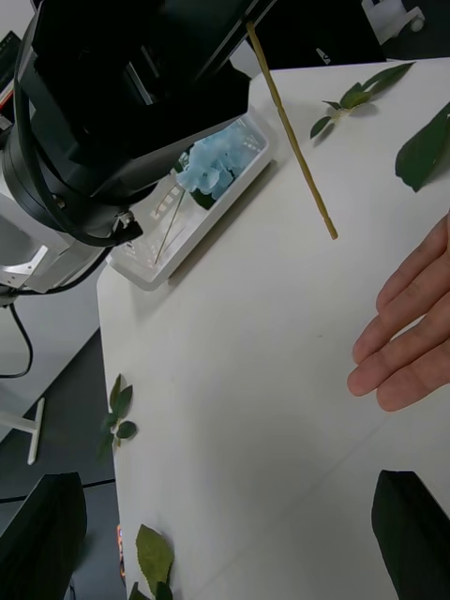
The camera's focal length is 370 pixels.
relative depth point column 256, row 384 wrt point column 405, row 559: 34.6 cm.
point column 357, row 136 z-depth: 51.8 cm.
camera depth of point column 194, row 25: 14.9 cm.
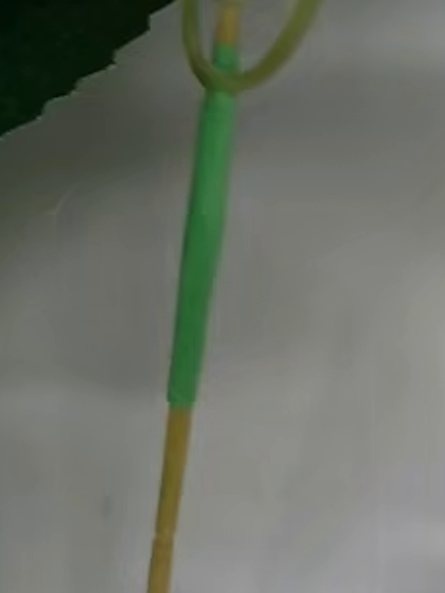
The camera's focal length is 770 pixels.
point column 143, row 342 z-depth: 13.9 cm.
camera depth of point column 133, row 313: 13.8 cm.
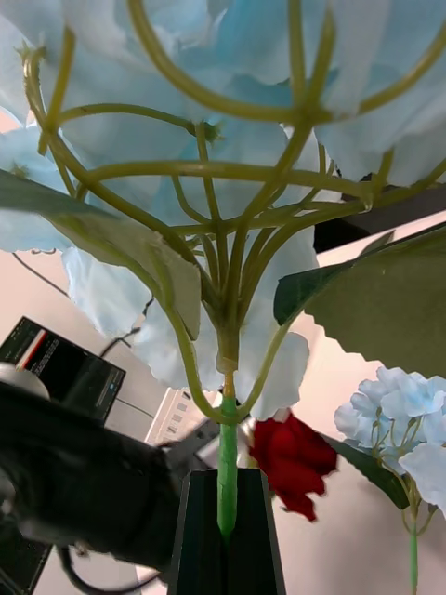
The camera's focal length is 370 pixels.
point column 333, row 502 z-depth: 40.2 cm.
camera depth of point column 428, row 551: 29.5 cm.
